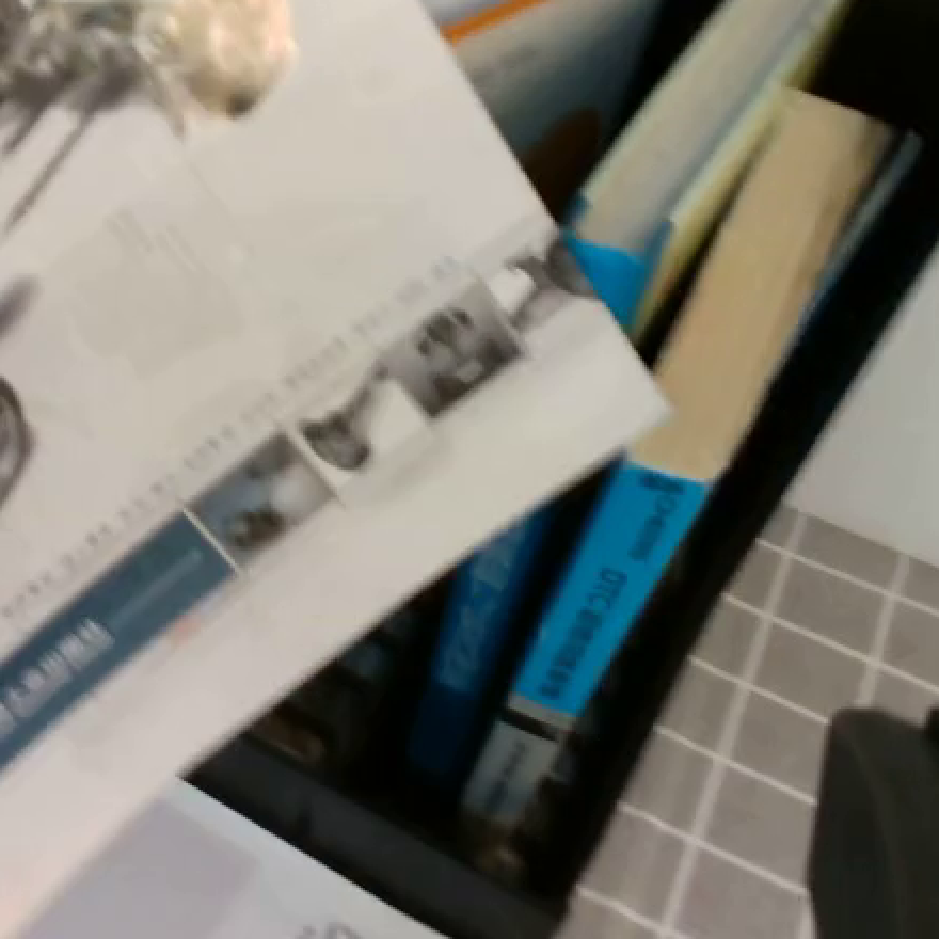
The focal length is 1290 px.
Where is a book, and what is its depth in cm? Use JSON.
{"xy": [812, 176], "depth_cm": 36.6}
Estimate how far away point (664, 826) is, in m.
0.493
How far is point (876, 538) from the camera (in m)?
0.601
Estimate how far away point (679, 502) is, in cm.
29.0
